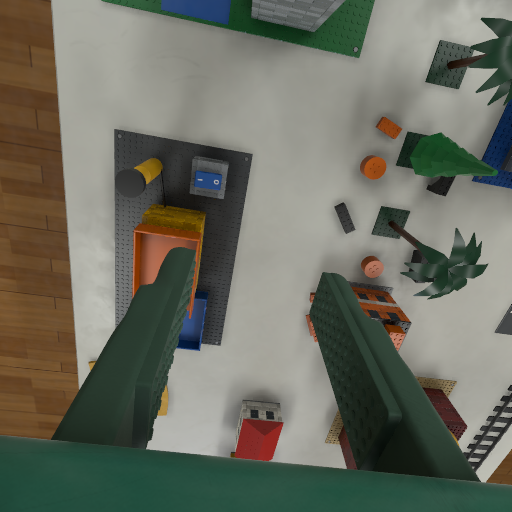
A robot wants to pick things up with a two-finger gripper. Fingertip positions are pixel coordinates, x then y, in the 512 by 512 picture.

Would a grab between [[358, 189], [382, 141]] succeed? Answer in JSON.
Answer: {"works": true}

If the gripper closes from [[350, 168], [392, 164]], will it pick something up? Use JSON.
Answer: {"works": false, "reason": "blocked"}

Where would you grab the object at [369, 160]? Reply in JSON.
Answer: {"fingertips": [[365, 150], [377, 181]]}

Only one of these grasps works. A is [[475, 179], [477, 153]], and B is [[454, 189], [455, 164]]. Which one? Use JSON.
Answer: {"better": "A", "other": "misses"}

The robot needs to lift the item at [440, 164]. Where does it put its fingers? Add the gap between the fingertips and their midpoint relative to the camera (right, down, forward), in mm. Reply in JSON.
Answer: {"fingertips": [[461, 184], [478, 148]], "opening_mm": 39, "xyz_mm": [231, -97, 347]}

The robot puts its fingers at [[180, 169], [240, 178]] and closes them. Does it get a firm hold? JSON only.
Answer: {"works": true}

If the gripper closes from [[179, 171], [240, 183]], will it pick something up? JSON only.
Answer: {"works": true}

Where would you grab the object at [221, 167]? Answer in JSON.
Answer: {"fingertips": [[185, 172], [234, 180]]}

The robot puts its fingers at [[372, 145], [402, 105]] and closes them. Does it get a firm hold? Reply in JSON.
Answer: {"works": true}

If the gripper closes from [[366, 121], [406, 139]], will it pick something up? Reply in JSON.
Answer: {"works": false, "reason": "blocked"}

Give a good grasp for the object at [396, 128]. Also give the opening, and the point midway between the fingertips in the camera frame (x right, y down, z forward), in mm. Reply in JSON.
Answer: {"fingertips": [[379, 140], [394, 113]], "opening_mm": 38, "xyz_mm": [182, -180, 448]}

